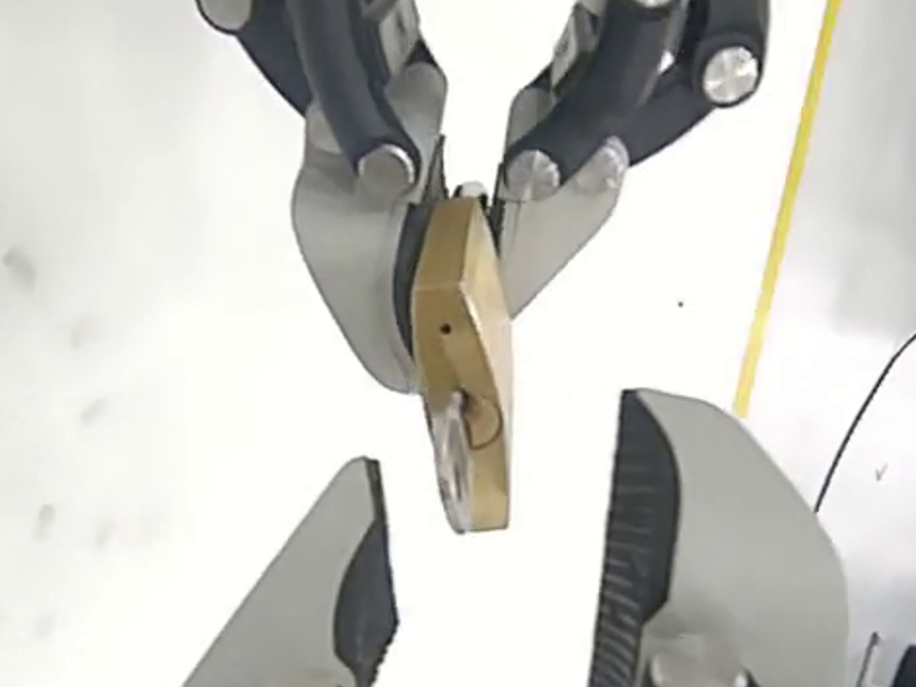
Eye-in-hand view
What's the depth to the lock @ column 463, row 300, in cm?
approx. 13.5 cm
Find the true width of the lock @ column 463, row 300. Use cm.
approx. 1.5 cm
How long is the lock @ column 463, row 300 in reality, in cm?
approx. 5.3 cm
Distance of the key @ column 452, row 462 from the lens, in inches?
approx. 5.8 in
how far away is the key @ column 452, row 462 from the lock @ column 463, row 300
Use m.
approx. 0.027 m
